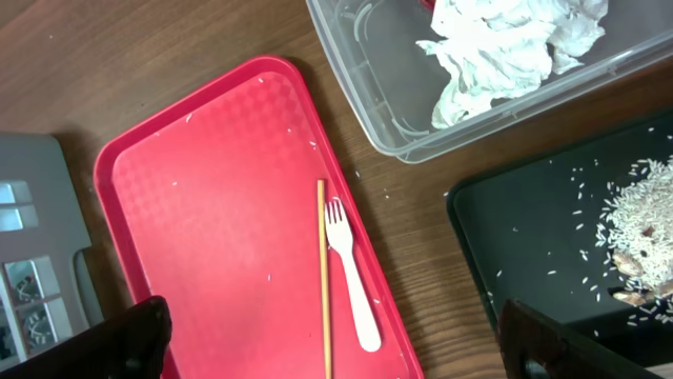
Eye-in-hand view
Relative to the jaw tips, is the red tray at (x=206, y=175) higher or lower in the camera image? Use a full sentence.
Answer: The red tray at (x=206, y=175) is higher in the camera image.
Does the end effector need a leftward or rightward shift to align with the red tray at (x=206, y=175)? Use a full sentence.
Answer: Aligning the TCP with the red tray at (x=206, y=175) requires a shift to the left.
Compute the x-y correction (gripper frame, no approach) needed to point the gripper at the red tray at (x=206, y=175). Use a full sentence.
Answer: The gripper should go 15.1 cm to the left and 8.1 cm down.
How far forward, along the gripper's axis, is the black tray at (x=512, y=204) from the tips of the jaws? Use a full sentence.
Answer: The gripper's remaining advance to be level with the black tray at (x=512, y=204) is 21.5 cm.
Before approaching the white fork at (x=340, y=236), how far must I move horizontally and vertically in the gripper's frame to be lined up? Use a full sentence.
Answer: The gripper should go 0.6 cm to the right and 12.0 cm down.
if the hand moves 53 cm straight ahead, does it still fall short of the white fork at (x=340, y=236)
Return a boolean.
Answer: false
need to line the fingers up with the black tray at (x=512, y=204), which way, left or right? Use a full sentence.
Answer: In the photo, the black tray at (x=512, y=204) is found to the right of the gripper.
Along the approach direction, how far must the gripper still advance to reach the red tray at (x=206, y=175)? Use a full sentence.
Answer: Along the tool axis, the red tray at (x=206, y=175) sits beyond the tool tip by 29.8 cm.
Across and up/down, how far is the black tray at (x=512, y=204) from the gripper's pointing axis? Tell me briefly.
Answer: Move 16.8 cm to the right and 7.6 cm down.
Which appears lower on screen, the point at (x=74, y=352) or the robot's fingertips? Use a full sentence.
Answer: The point at (x=74, y=352) is lower in the image.
